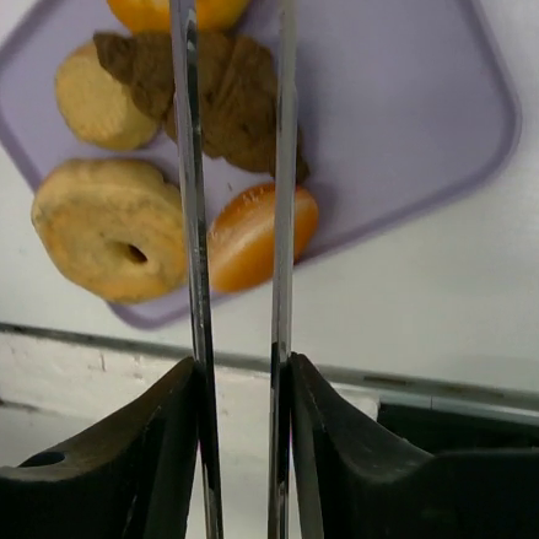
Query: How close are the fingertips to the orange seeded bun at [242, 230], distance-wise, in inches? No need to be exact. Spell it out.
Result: Five inches
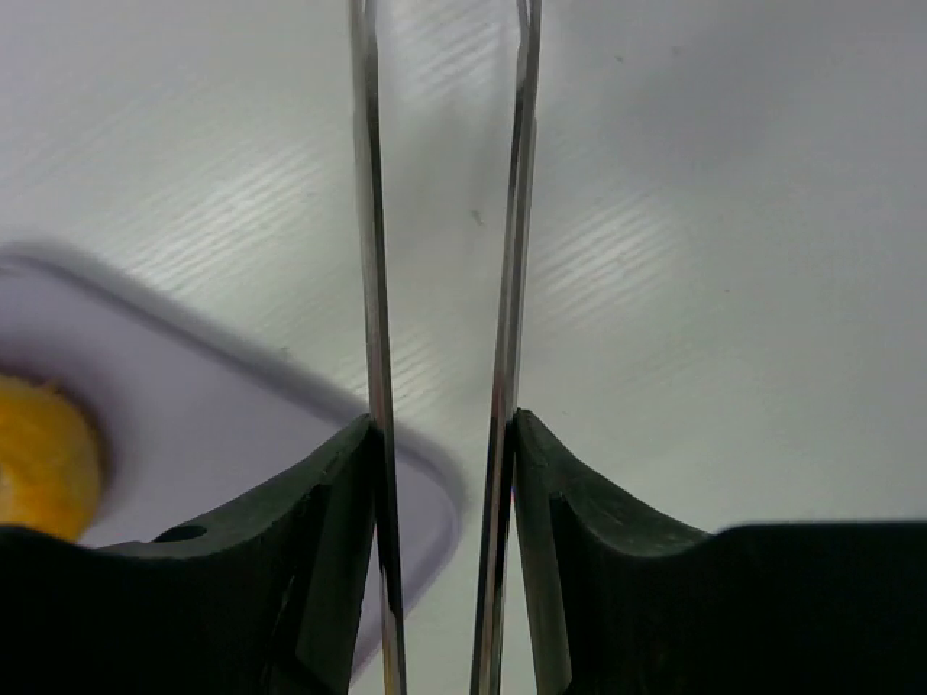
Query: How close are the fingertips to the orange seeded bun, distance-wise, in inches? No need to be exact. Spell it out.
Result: Six inches
